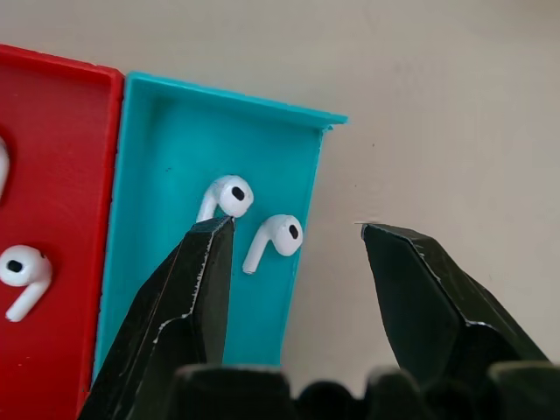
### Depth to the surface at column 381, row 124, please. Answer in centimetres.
About 14.5 cm.

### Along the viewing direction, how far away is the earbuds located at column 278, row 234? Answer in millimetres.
About 135 mm.

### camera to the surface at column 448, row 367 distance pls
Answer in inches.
About 2.5 in.

